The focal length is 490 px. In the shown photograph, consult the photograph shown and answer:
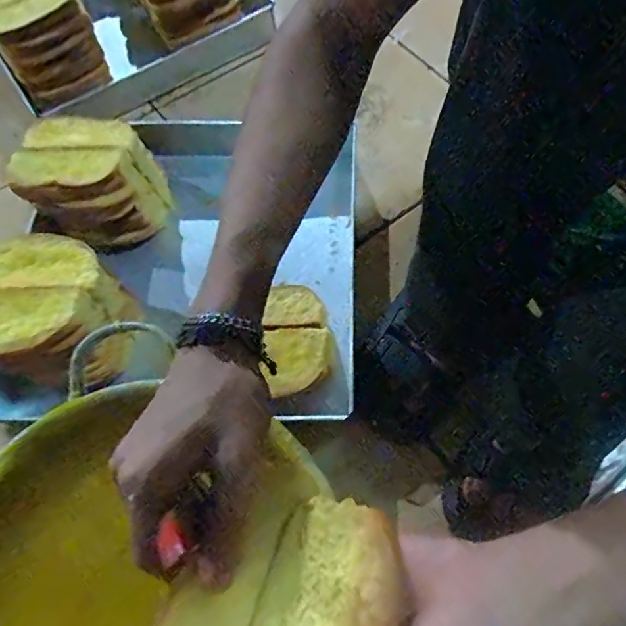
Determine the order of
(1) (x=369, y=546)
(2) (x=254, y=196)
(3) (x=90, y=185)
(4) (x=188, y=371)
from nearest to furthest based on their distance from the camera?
(1) (x=369, y=546) < (4) (x=188, y=371) < (2) (x=254, y=196) < (3) (x=90, y=185)

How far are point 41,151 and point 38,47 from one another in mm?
207

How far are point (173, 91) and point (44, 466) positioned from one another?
0.610 m

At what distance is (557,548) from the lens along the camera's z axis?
0.252 m

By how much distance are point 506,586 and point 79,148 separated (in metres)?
0.618

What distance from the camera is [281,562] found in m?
0.265

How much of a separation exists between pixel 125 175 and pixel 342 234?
273 mm

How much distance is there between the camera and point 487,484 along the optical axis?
1.572 ft

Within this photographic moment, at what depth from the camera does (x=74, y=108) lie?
697mm

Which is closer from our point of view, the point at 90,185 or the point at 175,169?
the point at 90,185

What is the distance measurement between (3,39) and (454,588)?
0.802m

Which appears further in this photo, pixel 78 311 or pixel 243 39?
pixel 243 39

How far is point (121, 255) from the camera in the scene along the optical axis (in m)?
0.650

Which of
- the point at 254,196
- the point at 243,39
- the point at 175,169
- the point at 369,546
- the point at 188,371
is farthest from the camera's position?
the point at 243,39

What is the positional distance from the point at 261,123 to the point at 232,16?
0.601 meters

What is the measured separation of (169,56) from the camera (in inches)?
29.57

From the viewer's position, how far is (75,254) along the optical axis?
1.743ft

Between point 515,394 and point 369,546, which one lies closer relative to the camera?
point 369,546

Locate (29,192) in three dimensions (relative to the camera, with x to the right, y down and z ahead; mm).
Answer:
(-322, -139, 576)

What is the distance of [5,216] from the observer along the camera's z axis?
782mm

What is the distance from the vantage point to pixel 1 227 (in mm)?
787

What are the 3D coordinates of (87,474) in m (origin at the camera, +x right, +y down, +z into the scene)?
(-0.178, 0.128, 0.403)

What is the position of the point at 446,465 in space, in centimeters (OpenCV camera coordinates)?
(13.6, 15.5, 49.1)
